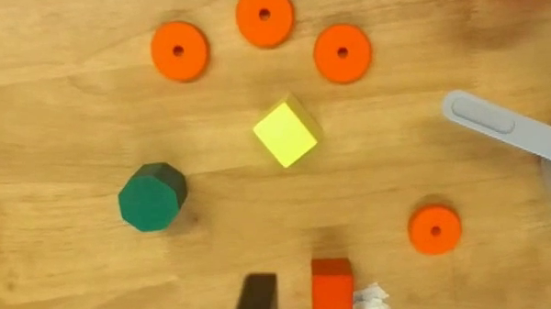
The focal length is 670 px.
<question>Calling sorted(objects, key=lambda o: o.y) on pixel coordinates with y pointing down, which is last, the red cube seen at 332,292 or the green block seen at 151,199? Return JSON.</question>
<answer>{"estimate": "the red cube"}</answer>
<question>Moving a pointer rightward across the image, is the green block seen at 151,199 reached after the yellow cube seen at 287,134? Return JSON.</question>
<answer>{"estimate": "no"}</answer>
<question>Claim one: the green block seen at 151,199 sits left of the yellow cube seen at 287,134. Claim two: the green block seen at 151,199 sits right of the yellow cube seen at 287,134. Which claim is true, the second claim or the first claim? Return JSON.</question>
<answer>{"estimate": "the first claim"}</answer>
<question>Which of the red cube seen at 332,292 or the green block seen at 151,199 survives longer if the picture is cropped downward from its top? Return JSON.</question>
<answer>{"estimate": "the red cube"}</answer>
